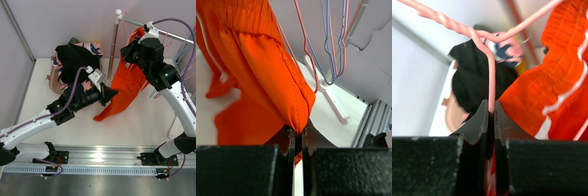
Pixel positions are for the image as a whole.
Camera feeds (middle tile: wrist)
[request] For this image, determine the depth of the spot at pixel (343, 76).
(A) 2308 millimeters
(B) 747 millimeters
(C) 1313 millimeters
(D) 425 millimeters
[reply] B
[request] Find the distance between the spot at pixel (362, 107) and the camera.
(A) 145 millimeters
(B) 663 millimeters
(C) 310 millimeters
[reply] B
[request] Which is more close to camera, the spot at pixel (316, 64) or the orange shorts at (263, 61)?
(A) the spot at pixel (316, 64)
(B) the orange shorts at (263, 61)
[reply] B
